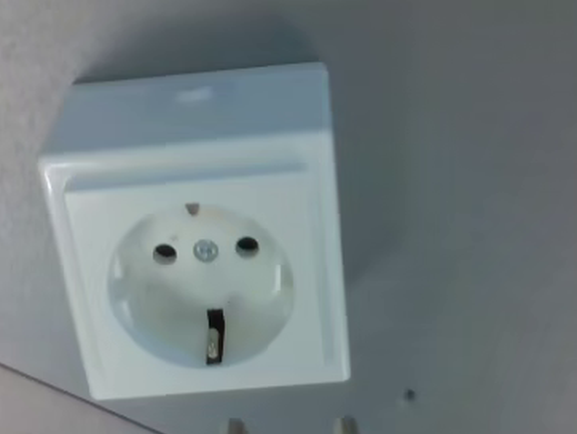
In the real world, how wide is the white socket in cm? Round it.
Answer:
6
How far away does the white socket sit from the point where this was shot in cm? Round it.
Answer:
20
